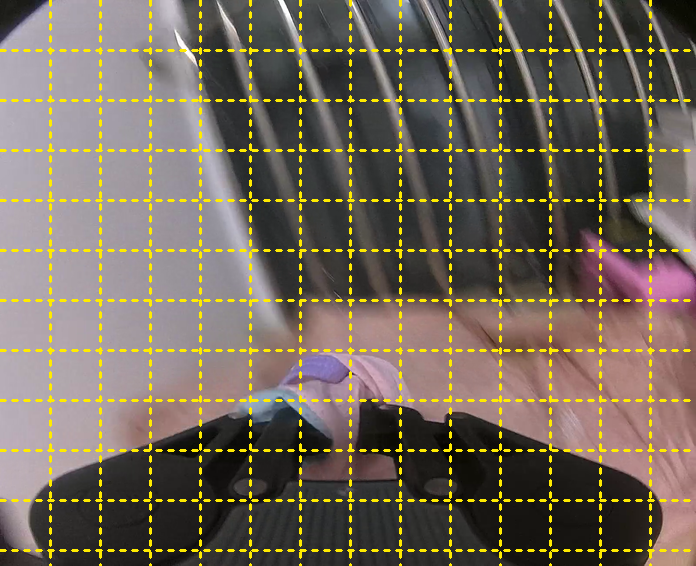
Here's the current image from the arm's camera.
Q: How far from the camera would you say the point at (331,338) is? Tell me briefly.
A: Depth: 67.9 centimetres.
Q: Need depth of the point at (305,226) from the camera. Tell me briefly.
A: Maybe 70.8 centimetres.
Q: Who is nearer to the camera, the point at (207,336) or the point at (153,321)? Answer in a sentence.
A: The point at (153,321) is in front.
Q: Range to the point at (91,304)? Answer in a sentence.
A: The camera is 47.0 centimetres from the point at (91,304).
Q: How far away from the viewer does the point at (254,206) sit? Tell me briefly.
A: 77.5 centimetres from the camera.
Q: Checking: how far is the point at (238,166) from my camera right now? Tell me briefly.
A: Roughly 73.1 centimetres.
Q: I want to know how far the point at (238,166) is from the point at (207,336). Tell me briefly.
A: Roughly 43.7 centimetres in a straight line.
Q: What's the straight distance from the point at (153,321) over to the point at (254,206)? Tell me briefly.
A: Just about 38.1 centimetres.
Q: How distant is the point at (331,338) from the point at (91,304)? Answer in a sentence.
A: It comes to 49.8 centimetres.
